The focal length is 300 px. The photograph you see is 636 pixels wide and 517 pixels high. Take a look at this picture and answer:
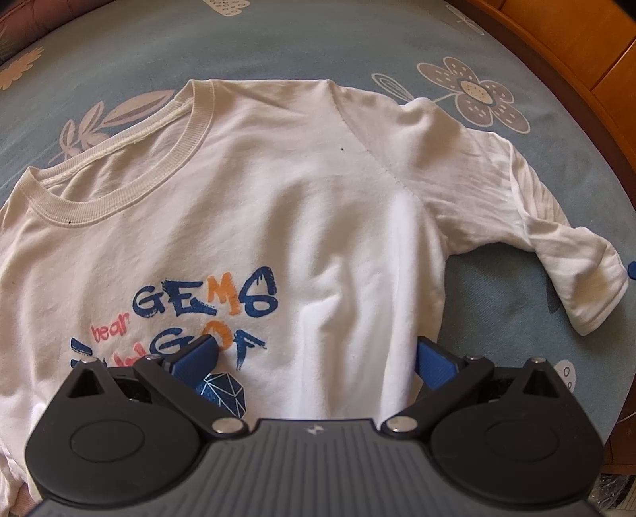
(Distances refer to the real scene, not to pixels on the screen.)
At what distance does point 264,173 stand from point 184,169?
54 mm

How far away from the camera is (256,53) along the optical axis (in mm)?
232

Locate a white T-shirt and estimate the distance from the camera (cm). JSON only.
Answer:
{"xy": [286, 207], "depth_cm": 16.8}

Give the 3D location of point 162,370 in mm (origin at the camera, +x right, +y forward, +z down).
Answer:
(-49, 83, 33)

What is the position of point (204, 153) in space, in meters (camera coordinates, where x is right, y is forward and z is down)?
(-0.074, 0.178, -0.076)

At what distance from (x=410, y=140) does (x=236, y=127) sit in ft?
0.43

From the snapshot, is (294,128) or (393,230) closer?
(393,230)

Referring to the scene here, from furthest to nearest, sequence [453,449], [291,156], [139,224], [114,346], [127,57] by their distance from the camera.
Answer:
[127,57]
[291,156]
[139,224]
[114,346]
[453,449]

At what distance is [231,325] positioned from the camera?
0.482 ft

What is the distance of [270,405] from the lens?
0.448ft

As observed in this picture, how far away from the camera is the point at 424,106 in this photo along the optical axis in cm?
21.7

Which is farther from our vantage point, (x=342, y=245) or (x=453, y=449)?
(x=342, y=245)

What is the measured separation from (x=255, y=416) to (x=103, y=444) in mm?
99

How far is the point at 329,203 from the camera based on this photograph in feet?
0.57

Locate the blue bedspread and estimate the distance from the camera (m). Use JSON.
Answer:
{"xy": [318, 43], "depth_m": 0.254}

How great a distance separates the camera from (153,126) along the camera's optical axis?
181mm

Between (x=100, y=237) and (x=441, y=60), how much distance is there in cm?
42.0

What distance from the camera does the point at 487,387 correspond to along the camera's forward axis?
0.08m

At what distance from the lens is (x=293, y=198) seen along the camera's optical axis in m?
0.17
